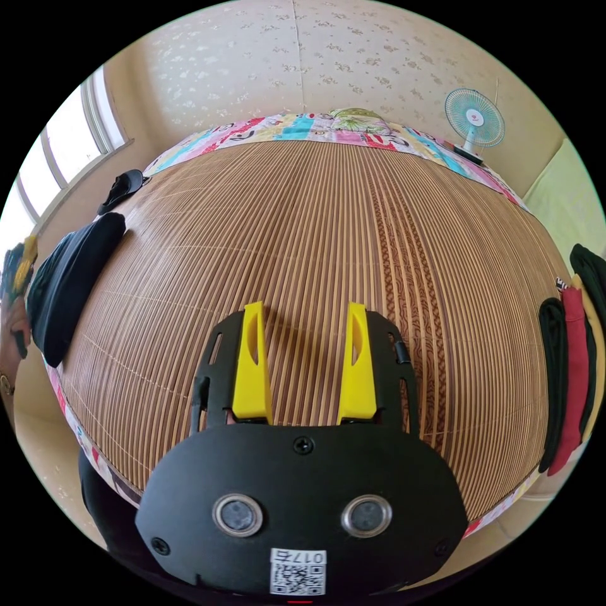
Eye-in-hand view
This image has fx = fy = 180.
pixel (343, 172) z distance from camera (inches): 12
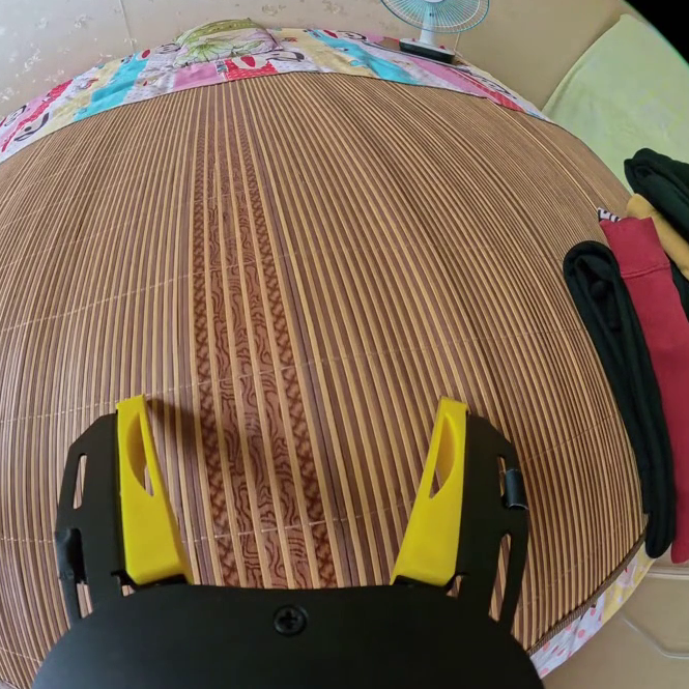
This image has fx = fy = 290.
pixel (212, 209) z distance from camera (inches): 9
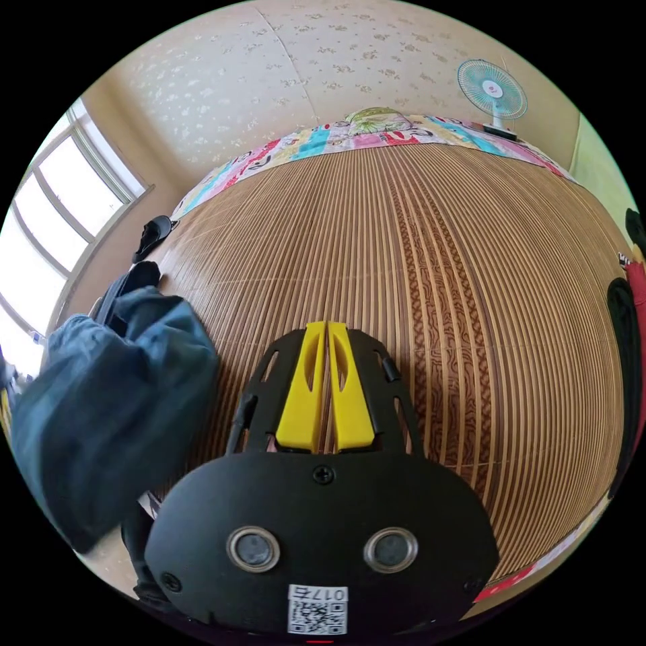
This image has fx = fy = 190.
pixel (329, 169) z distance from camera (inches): 14
